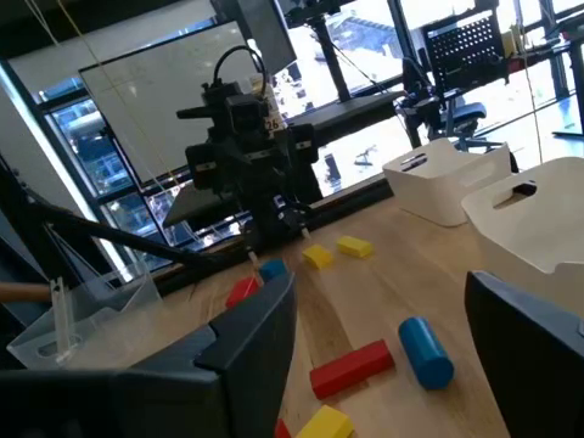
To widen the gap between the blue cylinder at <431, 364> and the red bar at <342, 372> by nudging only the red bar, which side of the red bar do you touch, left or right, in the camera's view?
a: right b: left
a
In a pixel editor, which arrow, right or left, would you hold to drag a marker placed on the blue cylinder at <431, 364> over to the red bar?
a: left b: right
a
